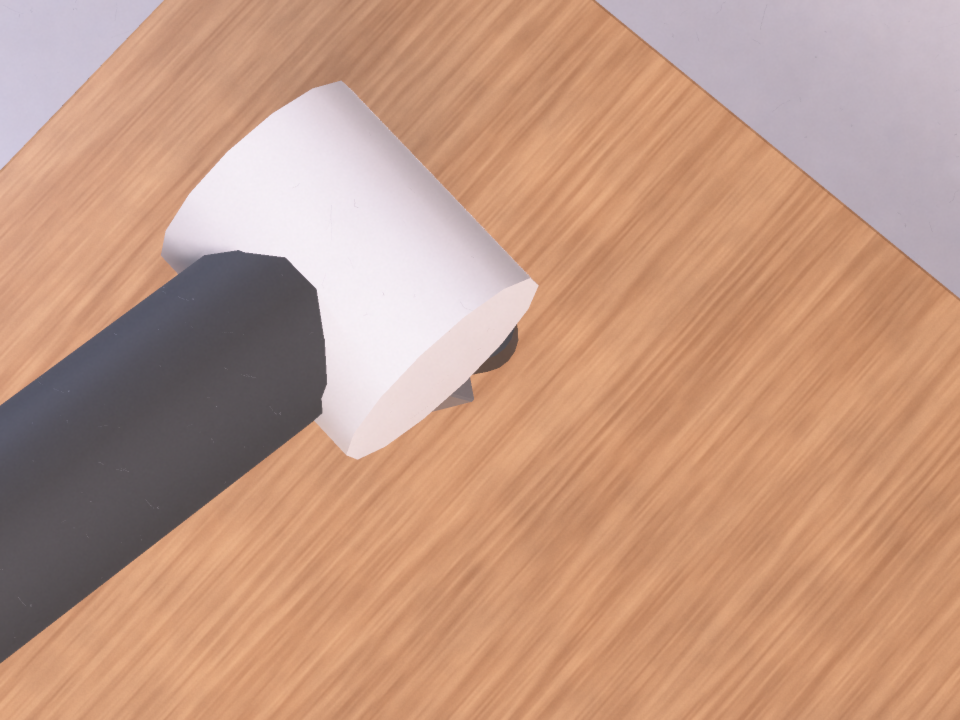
Query: 1 m — is pixel (746, 225) closer than that to the camera?
Result: No.
Query: Can you tell if pixel (476, 388) is more than 1 m away from the camera?
Result: Yes.
Query: What is the Euclidean distance between pixel (347, 422) and pixel (476, 388)? Roughly is fine.
Result: roughly 0.5 m
Query: Camera-to-pixel (583, 243) range? Roughly is fine.
Result: Estimated at 1.9 m.
Query: I want the depth gap: how far behind pixel (350, 204) is pixel (651, 430)? Roughly is fine.
Result: It's 0.5 m farther away.
Query: Is pixel (347, 422) more than 0.8 m from where the picture was taken?
Result: Yes.
Query: how far away is pixel (134, 539) from the camera in this shot
Roughly is fine.
Result: Approximately 1.3 m.
